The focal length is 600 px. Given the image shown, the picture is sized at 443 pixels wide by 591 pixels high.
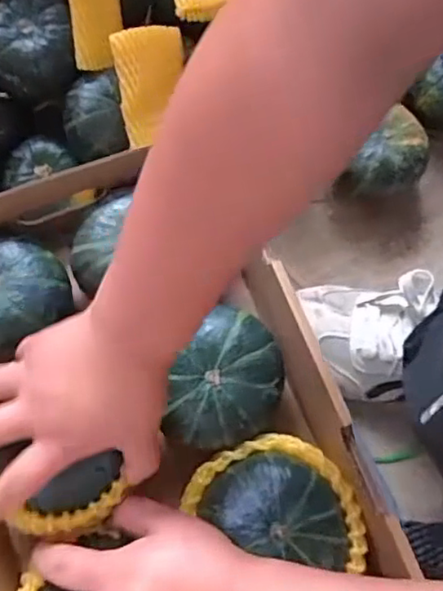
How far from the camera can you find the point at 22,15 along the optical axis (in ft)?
1.688

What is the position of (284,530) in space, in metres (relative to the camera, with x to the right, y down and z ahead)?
(0.037, 0.147, 0.383)

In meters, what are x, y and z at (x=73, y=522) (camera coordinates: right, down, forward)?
(-0.094, 0.141, 0.369)

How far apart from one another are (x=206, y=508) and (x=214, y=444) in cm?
4.2

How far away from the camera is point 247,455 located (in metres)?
0.415

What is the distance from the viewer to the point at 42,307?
41.3 cm

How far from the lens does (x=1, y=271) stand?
415 mm

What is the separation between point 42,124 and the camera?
1.870ft

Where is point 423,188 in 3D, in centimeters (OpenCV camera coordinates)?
(20.8, -11.3, 64.9)

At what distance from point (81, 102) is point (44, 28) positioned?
0.073 m

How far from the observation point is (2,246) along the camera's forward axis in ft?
1.388

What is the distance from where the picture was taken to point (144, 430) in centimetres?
35.5

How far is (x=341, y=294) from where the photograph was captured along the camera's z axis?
55.3cm

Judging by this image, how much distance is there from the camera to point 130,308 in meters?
0.310
